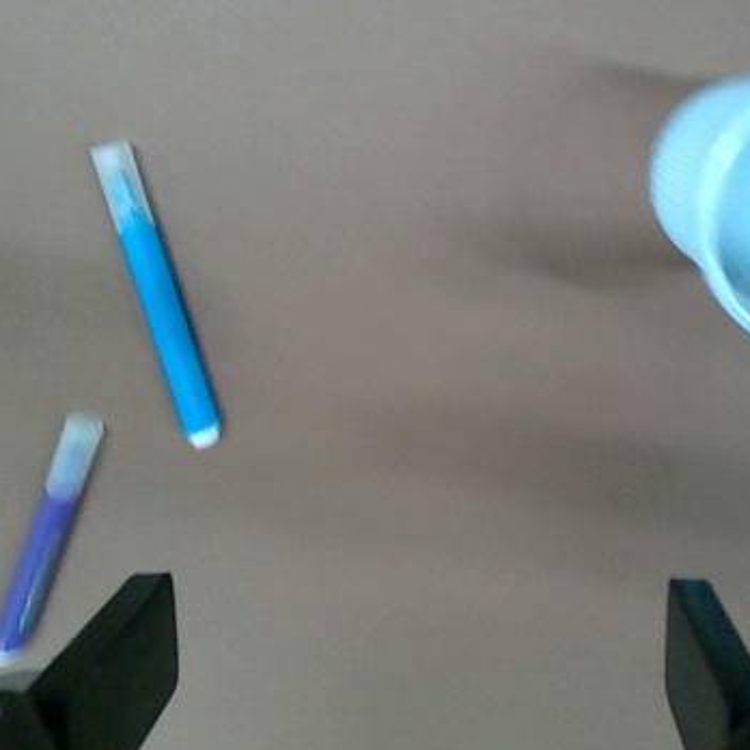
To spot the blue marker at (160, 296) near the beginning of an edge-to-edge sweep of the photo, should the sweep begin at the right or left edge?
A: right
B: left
B
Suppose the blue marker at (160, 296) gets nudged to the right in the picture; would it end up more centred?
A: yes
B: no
A
